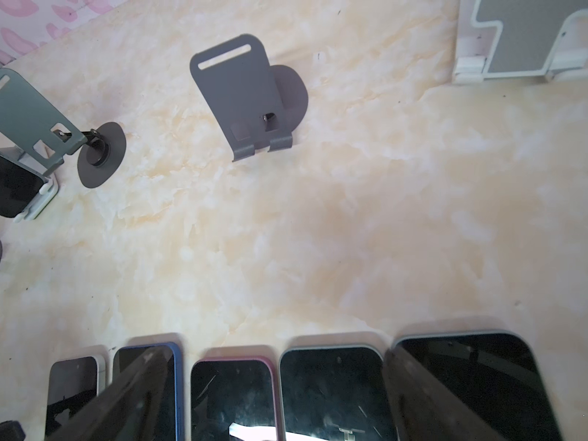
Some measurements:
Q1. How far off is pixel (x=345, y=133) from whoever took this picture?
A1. It's 21.5 centimeters away.

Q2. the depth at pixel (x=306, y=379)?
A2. About 17.0 centimeters.

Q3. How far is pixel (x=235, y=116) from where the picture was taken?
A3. I'd estimate 20.2 centimeters.

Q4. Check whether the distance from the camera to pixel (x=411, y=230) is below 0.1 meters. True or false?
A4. False

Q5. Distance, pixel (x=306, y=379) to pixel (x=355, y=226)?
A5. 10.7 centimeters

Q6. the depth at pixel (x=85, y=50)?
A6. 37.3 centimeters, roughly.

